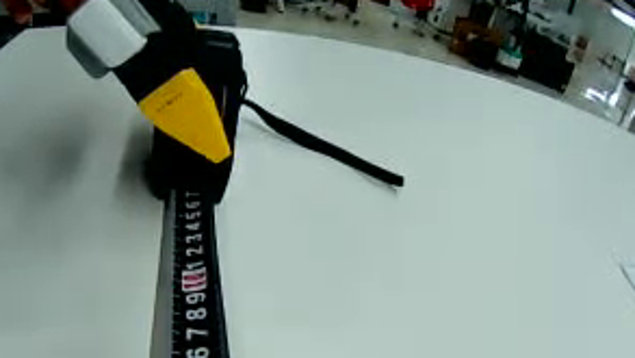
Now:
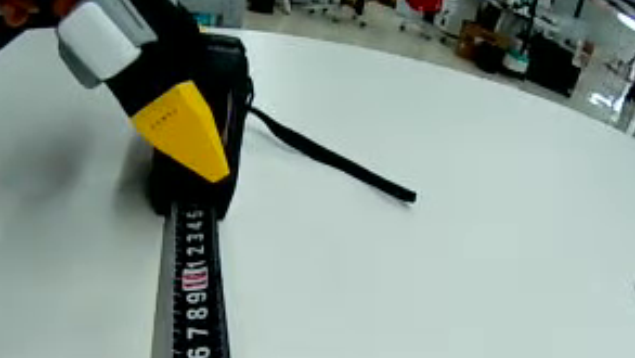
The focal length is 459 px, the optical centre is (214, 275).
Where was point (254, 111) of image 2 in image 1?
[247, 103]
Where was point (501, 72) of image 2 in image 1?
[495, 68]
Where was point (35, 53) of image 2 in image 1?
[39, 48]
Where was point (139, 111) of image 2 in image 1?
[146, 97]
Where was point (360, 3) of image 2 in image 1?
[353, 0]
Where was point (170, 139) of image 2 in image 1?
[175, 122]
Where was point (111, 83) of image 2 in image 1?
[119, 71]
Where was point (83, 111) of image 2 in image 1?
[85, 103]
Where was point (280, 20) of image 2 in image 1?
[273, 18]
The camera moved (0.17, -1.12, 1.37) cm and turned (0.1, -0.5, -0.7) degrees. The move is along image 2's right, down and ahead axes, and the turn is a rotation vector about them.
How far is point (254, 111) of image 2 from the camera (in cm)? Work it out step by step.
Same point in image 1: (247, 103)
Lens distortion: too large to triangulate
Depth ≈ 33.5 cm
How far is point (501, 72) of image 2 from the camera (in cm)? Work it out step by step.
Same point in image 1: (495, 68)
Lens distortion: too large to triangulate
Depth ≈ 356.3 cm
